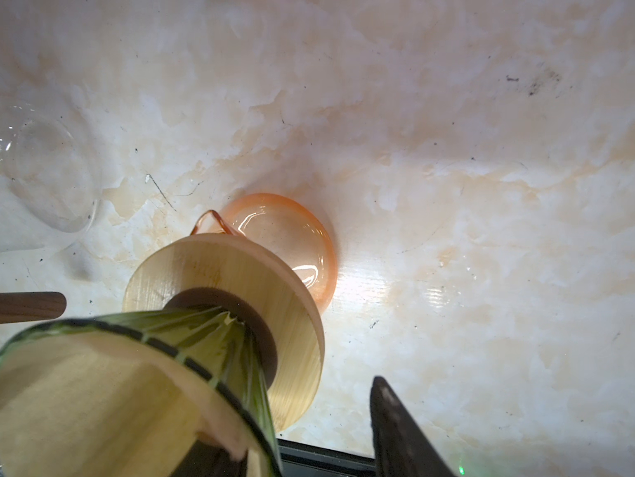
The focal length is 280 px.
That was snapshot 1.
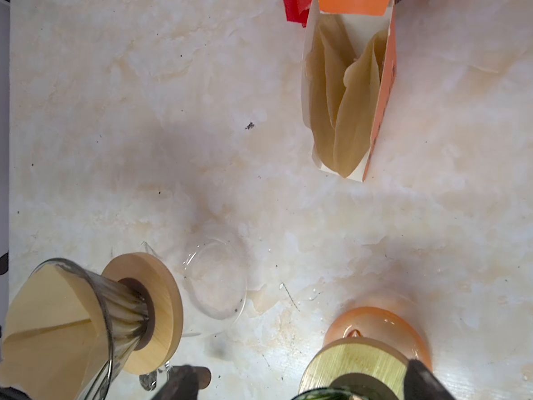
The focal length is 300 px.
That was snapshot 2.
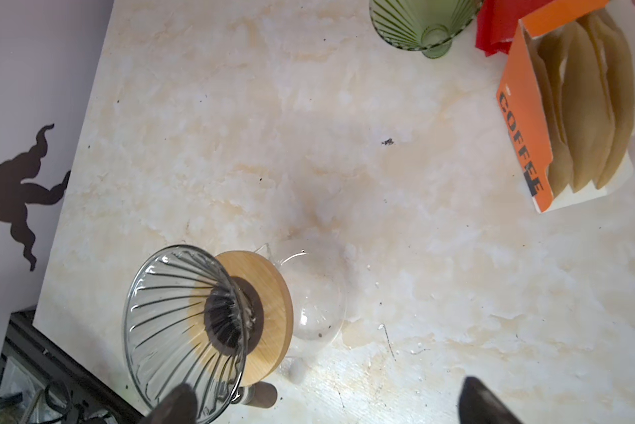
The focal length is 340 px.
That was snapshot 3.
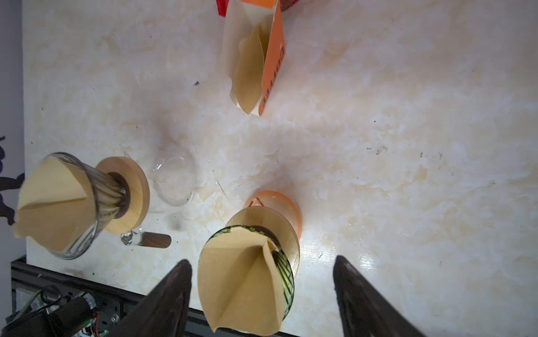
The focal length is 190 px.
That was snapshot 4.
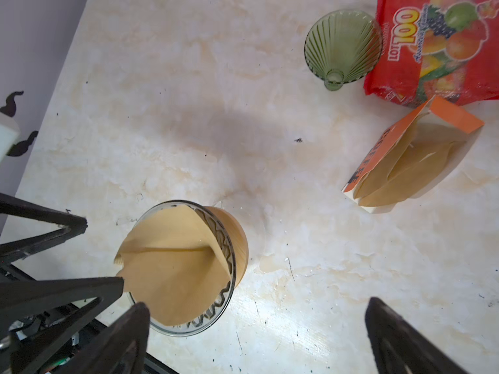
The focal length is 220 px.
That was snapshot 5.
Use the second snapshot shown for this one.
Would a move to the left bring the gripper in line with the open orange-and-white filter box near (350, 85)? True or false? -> False.
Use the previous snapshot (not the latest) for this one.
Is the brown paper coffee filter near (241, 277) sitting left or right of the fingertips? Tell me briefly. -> Left, as far as I can tell.
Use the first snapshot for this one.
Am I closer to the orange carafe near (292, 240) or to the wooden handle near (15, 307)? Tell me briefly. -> It would be the orange carafe.
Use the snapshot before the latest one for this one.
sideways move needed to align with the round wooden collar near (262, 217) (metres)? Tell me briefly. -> Roughly 0.003 meters to the right.
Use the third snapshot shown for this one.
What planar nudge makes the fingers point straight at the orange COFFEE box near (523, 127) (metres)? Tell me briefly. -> Jog 0.161 meters to the right and 0.017 meters up.
